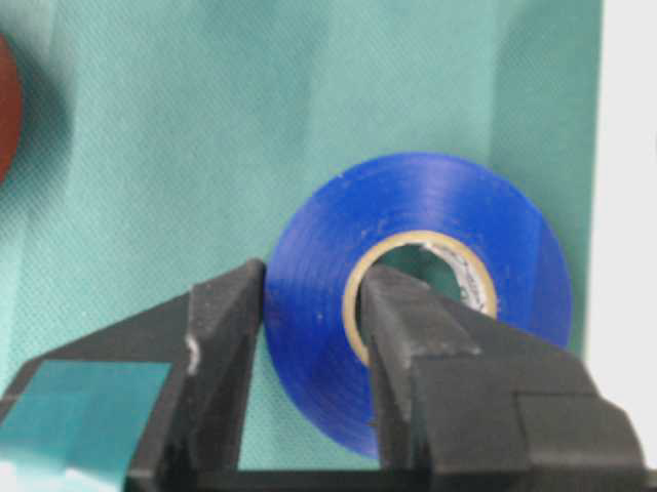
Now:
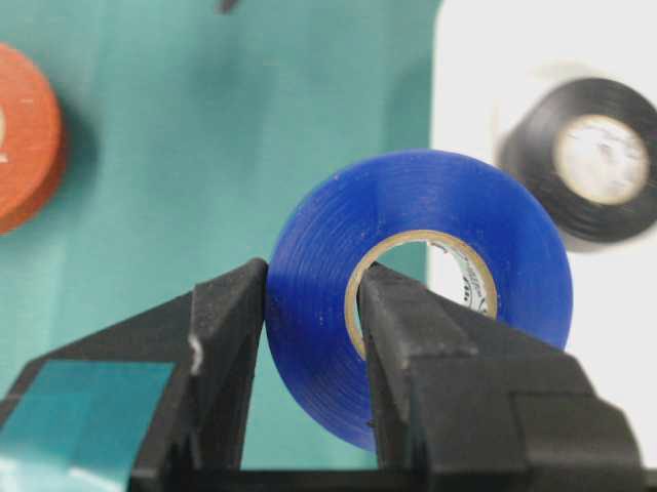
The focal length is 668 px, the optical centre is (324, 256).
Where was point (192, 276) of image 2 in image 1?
hidden
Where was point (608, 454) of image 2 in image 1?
on the gripper
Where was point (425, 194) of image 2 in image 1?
moved
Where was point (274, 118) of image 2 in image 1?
[335, 79]
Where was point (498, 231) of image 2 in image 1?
moved
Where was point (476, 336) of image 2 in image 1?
on the gripper
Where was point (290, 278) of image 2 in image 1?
moved
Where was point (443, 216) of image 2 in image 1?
moved
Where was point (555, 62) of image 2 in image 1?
out of view
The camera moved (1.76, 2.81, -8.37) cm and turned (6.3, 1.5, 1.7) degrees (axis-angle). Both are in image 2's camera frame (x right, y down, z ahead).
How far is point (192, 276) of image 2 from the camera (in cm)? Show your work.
Same point in image 1: hidden, so can't triangulate
Depth by eye ≈ 25.8 cm
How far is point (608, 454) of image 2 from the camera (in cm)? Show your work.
Same point in image 1: it moves with the camera, so can't triangulate
Depth by eye ≈ 7.8 cm
